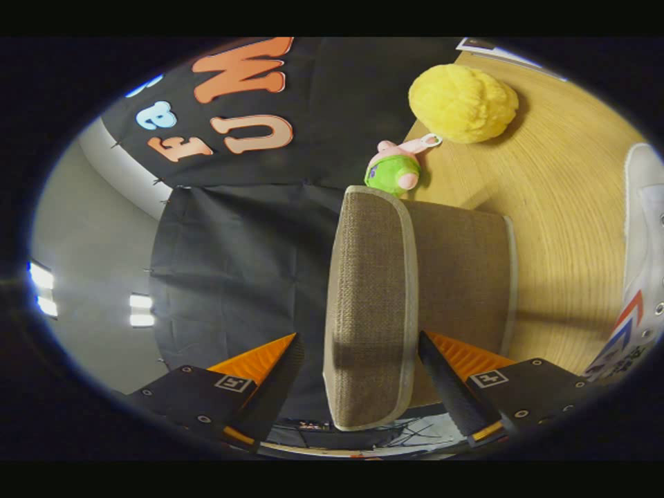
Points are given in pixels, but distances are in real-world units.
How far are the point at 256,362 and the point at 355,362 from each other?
0.177 feet

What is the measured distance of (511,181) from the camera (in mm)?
155

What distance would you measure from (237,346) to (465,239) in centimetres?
102.3

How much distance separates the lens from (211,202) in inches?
40.05

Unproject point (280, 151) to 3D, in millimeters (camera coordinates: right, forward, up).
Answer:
(-221, 835, 453)

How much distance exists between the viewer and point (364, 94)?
1.677 ft

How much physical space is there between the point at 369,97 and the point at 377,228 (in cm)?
63.7

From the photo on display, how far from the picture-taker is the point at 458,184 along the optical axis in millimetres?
258

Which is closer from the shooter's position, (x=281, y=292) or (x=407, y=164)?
(x=407, y=164)

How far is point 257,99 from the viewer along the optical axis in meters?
0.56

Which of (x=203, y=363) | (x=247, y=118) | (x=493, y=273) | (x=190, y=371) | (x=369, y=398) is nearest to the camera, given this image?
(x=190, y=371)

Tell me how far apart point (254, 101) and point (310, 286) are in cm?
86.4

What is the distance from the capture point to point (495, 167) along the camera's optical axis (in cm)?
17.9

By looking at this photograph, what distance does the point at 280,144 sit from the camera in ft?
2.60

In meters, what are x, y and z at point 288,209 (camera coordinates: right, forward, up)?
(-0.210, 1.047, 0.215)

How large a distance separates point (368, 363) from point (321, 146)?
0.86 metres

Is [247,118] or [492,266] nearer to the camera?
[492,266]

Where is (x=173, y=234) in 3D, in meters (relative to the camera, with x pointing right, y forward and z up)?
(-0.817, 0.953, 0.091)

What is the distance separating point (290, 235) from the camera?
3.337ft

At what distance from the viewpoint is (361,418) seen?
100 mm

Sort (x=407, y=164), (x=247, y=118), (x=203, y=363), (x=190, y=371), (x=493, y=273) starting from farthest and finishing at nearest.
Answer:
(x=203, y=363) → (x=247, y=118) → (x=407, y=164) → (x=493, y=273) → (x=190, y=371)

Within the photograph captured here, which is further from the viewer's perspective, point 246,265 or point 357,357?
point 246,265

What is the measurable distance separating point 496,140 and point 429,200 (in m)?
0.18
